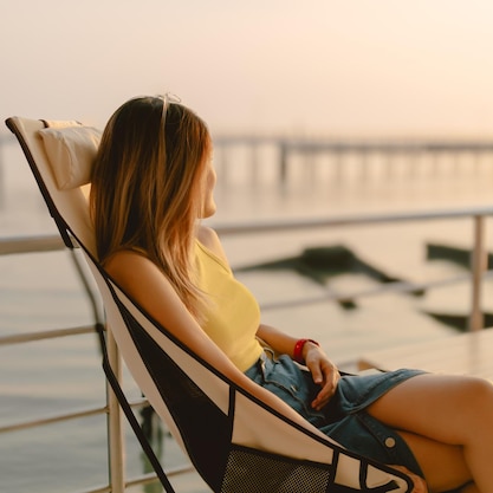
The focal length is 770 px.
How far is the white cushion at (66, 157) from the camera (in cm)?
159.0
